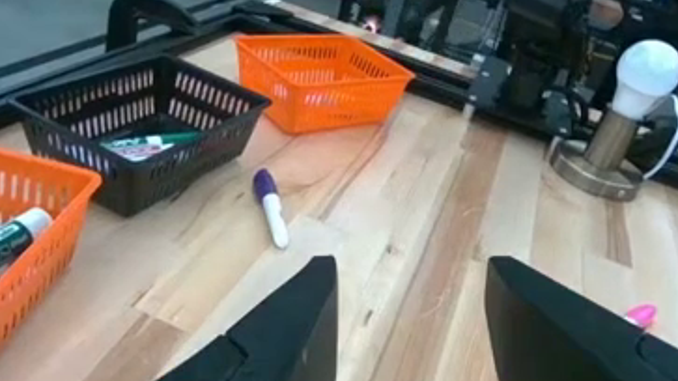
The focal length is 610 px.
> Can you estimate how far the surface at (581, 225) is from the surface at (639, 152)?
17cm
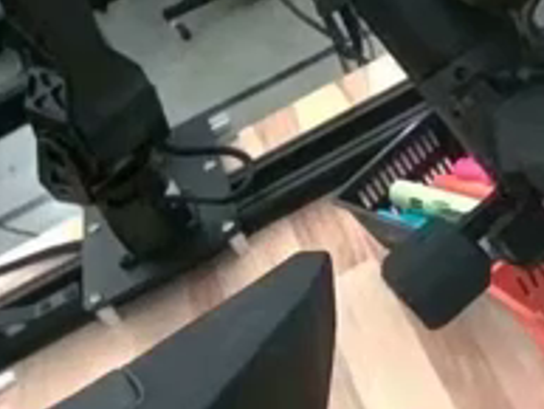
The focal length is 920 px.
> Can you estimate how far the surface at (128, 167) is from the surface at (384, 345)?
24cm
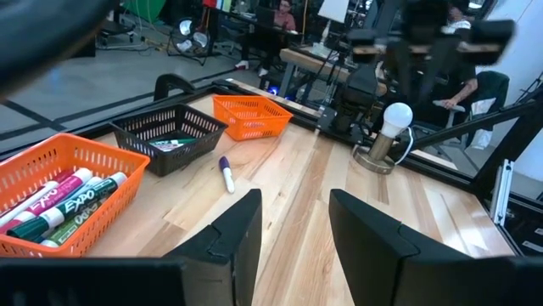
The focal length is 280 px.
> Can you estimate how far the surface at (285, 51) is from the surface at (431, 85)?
171cm
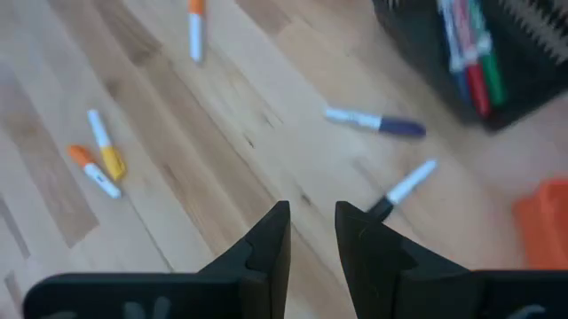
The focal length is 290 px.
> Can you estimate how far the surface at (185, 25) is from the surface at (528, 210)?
36cm
